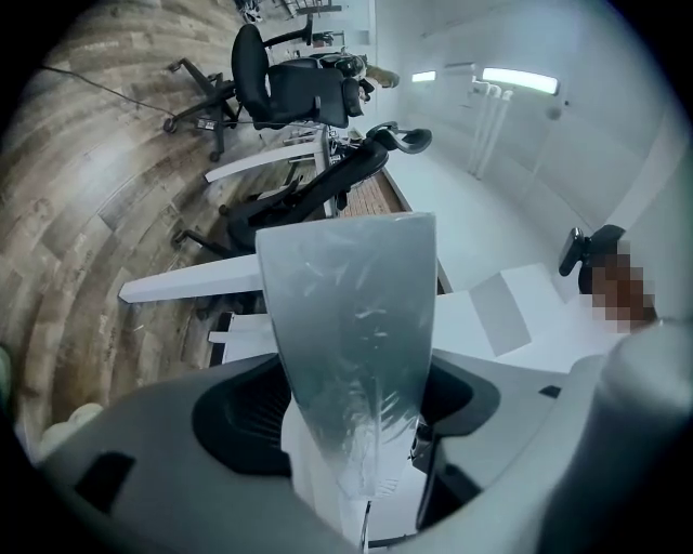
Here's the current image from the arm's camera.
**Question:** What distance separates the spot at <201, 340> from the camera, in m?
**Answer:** 0.610

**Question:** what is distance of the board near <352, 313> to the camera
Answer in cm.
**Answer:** 7.2

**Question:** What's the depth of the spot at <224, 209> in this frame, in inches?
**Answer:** 34.3

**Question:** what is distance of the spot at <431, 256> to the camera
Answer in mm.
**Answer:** 71

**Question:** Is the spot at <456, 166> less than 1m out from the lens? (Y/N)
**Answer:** N

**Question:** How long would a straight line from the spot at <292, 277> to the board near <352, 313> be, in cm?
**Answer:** 3.1

